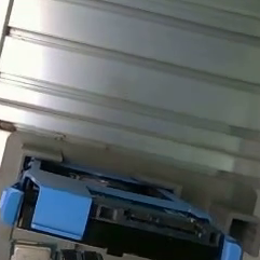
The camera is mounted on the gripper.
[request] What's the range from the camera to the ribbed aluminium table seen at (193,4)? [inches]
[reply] 15 inches.
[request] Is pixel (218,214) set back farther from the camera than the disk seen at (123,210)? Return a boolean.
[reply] True
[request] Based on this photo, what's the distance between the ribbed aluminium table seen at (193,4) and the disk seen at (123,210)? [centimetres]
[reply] 23 centimetres.
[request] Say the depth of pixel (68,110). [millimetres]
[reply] 364 millimetres.
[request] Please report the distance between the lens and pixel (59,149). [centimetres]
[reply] 36 centimetres.
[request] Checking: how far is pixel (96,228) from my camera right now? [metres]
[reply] 0.21 metres.
